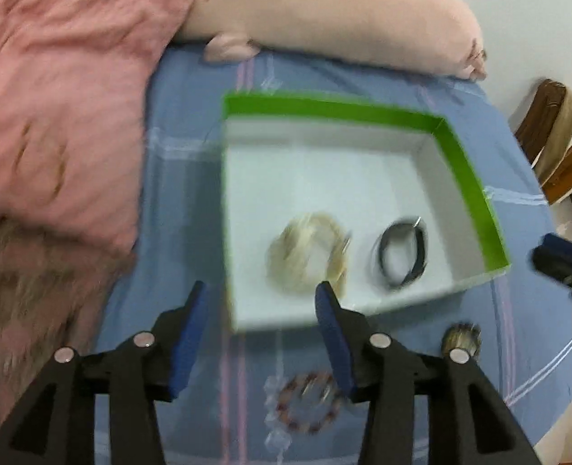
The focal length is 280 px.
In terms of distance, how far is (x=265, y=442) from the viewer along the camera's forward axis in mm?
186

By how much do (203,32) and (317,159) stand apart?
0.281m

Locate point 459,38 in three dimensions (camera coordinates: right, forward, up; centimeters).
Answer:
(35.1, 35.9, 36.4)

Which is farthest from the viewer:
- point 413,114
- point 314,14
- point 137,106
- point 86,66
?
point 314,14

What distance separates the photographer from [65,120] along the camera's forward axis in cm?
14.5

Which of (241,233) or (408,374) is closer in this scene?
(408,374)

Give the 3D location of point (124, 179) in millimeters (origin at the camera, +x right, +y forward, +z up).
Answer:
(-134, 200, 43)

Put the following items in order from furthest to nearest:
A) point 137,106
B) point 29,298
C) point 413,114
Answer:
1. point 413,114
2. point 137,106
3. point 29,298

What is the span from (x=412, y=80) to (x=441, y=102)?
73 millimetres

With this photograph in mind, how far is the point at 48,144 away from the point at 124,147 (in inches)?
3.14

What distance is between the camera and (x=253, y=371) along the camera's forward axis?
211mm

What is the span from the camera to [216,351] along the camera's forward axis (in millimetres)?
211

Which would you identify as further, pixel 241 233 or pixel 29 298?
pixel 241 233

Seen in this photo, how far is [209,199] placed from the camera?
26.6 cm

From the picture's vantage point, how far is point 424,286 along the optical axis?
27.3 cm

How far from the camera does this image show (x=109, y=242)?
0.663 ft

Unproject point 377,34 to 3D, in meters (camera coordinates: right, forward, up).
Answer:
(0.157, 0.350, 0.316)

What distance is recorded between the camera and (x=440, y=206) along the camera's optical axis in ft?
1.036

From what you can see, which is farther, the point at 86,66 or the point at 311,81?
the point at 311,81

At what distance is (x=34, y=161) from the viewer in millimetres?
120

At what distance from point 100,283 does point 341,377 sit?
0.204m

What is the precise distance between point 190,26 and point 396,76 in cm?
38.0

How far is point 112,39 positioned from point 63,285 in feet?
0.883
